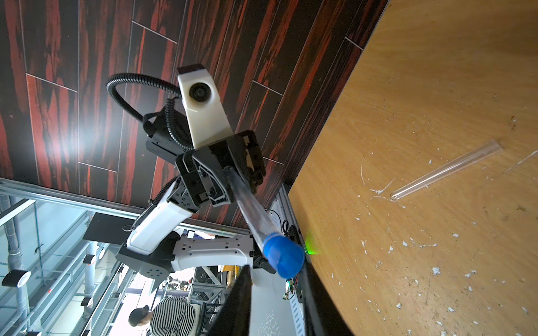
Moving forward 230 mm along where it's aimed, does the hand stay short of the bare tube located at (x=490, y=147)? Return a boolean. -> False
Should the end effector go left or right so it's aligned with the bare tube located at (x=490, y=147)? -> Going by the photo, right.
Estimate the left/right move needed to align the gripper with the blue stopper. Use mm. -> 5 mm right to line up with the blue stopper.
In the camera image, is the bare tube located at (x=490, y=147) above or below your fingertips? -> The bare tube located at (x=490, y=147) appears above the fingertips in the camera image.
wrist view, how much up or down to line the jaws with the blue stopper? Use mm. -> I'd say 9 mm up.
